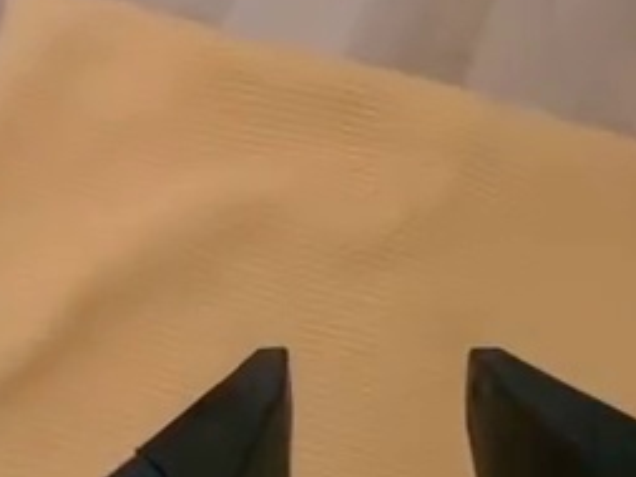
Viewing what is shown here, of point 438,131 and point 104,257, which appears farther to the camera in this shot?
point 438,131

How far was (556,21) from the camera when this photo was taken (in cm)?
36.4

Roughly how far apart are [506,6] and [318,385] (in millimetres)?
195

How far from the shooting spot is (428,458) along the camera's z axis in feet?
0.883

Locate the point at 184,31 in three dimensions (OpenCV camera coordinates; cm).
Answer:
(-5.3, -8.3, 32.7)

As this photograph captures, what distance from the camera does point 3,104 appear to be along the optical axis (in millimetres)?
300

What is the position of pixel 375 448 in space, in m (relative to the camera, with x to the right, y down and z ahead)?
(0.019, 0.069, 0.268)

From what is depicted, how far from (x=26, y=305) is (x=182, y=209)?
63mm

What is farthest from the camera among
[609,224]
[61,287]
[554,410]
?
[609,224]

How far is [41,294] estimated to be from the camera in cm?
27.1

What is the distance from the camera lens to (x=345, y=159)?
0.314m

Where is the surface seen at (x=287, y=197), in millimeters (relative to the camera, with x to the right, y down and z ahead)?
(-11, -15, 302)

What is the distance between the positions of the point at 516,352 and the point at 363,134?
102 millimetres

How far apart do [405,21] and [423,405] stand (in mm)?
166

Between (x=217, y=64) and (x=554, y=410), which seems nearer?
(x=554, y=410)

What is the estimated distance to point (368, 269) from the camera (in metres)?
0.295

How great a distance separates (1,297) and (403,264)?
0.140 meters

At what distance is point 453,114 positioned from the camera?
331 mm

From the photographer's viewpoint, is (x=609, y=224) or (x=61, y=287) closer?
(x=61, y=287)

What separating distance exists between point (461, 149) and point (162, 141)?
0.383 feet

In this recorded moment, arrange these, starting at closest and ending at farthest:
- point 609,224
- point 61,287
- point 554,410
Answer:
point 554,410
point 61,287
point 609,224

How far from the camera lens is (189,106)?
31.2cm

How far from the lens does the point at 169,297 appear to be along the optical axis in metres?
0.278
